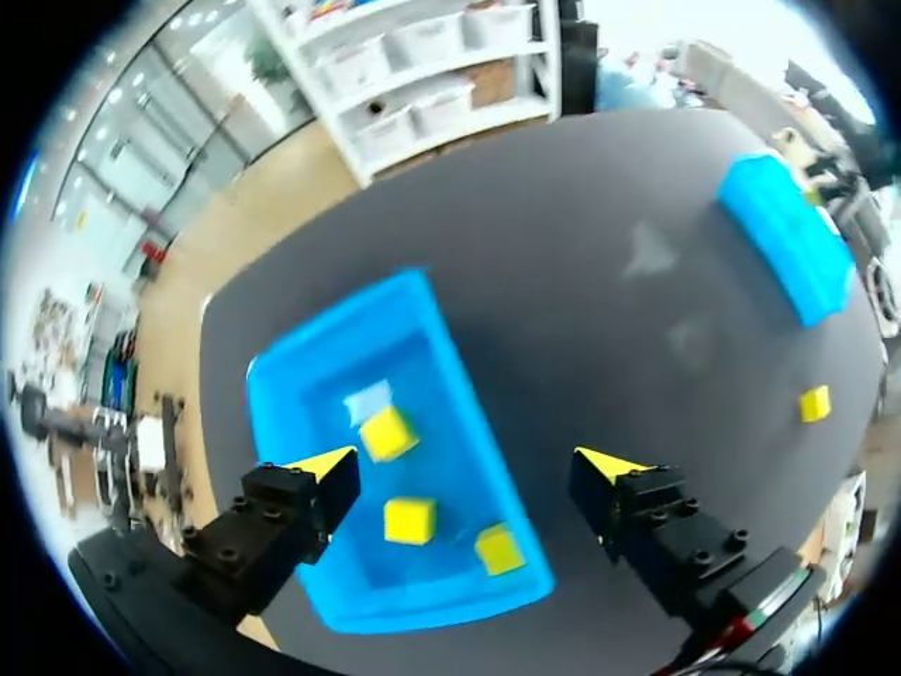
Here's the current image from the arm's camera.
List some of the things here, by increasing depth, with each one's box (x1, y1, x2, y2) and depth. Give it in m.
1. yellow cube: [476, 524, 525, 576], 0.167 m
2. yellow cube: [384, 497, 436, 545], 0.183 m
3. yellow cube: [360, 406, 420, 462], 0.205 m
4. blue plastic tray: [246, 270, 553, 634], 0.239 m
5. white storage bin: [412, 80, 474, 135], 1.062 m
6. white storage bin: [356, 106, 417, 161], 1.101 m

